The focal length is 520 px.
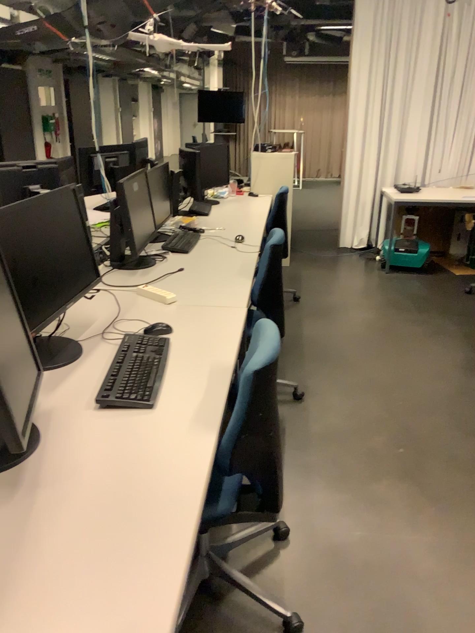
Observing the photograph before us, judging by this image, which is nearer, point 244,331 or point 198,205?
point 244,331

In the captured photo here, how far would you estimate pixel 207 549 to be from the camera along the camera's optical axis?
1.76 meters

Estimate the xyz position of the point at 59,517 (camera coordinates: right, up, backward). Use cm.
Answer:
(-36, -42, -106)

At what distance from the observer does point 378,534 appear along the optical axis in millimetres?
1984

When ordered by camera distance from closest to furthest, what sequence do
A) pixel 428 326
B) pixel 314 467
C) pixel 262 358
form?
pixel 262 358 → pixel 314 467 → pixel 428 326

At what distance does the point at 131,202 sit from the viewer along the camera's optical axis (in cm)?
255

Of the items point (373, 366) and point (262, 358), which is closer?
point (262, 358)

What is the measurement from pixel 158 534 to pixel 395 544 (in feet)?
4.14

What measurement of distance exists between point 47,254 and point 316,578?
1397 mm

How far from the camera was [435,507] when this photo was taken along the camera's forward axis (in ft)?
6.95

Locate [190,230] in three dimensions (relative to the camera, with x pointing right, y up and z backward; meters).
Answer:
(-0.30, 0.53, -3.46)

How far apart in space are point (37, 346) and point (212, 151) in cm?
335

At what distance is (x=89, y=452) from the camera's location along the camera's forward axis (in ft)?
4.11

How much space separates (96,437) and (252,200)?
3627 millimetres

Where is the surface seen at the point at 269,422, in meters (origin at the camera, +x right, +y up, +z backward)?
(0.09, -0.31, -1.45)

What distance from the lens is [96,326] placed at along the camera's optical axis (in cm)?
198

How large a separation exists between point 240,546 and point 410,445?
1048 mm

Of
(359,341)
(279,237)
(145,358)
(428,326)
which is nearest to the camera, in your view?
(145,358)

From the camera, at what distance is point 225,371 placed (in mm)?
1658

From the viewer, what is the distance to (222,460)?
1.27 metres

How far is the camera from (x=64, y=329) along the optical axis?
6.42ft

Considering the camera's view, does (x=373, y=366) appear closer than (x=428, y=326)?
Yes

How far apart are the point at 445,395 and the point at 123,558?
2.41m
